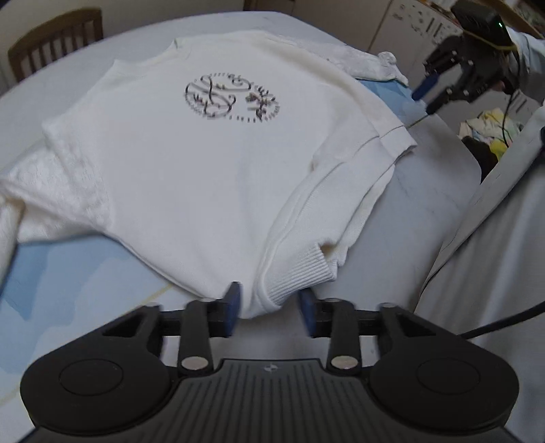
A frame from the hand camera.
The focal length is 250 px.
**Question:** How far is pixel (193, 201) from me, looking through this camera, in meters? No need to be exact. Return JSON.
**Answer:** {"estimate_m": 0.22}

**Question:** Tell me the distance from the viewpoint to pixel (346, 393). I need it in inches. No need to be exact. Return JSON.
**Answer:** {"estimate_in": 2}

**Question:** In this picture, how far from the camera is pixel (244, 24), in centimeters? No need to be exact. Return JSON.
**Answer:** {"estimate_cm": 48}

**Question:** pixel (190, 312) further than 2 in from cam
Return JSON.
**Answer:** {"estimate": true}

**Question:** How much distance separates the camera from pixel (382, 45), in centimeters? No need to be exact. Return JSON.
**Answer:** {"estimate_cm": 151}

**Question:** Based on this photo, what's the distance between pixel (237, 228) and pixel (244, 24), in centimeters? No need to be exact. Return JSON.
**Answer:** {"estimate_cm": 57}

